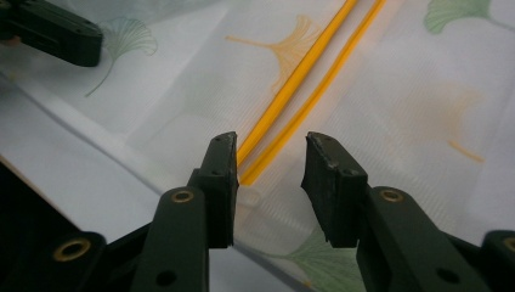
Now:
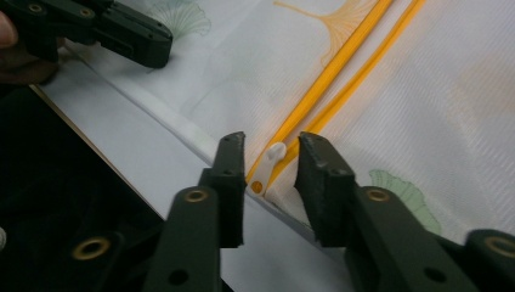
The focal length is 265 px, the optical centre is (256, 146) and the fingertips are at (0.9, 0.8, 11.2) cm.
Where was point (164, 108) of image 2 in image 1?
[110, 138]
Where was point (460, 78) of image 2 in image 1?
[392, 110]
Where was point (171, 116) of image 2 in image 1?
[120, 147]
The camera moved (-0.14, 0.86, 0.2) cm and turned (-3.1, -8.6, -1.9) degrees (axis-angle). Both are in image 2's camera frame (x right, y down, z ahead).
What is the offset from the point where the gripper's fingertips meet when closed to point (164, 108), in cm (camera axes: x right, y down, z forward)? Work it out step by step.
Match in image 1: (110, 138)
Lens distortion: small
With the camera's turn undone = (110, 138) rotated by (3.1, 8.6, 1.9) degrees = (158, 121)
Shift in y = 121 − 108 = 13 px
Pixels from centre = 121 − 146 = -25 px
Depth = (focal length × move down − pixels from centre × move ahead) / shift = (265 × 0.86 − (-25) × 0.2) / 13 = (227.9 − (-5)) / 13 = 232.9 / 13 = 17.9 cm
Right of the camera = (x − centre x) × depth / focal length = (164 − 256) × 17.9 / 265 = -6.2 cm
Down from the camera = (y − centre y) × depth / focal length = (108 − 146) × 17.9 / 265 = -2.6 cm
From the fingertips = (right, down, depth) − fingertips = (-6.2, -2.6, 17.9) − (0.9, 0.8, 11.2) = (-7.1, -3.4, 6.7) cm
If I closed now, would that point be between the fingertips? no
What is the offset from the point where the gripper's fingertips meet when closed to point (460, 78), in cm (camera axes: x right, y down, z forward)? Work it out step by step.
Match in image 1: (392, 110)
Lens distortion: small
With the camera's turn undone = (392, 110) rotated by (3.1, 8.6, 1.9) degrees = (450, 97)
Shift in y = 97 − 78 = 19 px
Pixels from centre = 97 − 146 = -49 px
Depth = (focal length × move down − pixels from centre × move ahead) / shift = (265 × 0.86 − (-49) × 0.2) / 19 = (227.9 − (-9.8)) / 19 = 237.7 / 19 = 12.5 cm
Right of the camera ≈ 9.8 cm
Down from the camera ≈ -3.3 cm
From the fingertips = (right, down, depth) − fingertips = (9.8, -3.3, 12.5) − (0.9, 0.8, 11.2) = (8.9, -4.1, 1.3) cm
If I closed now, would that point be between the fingertips? no
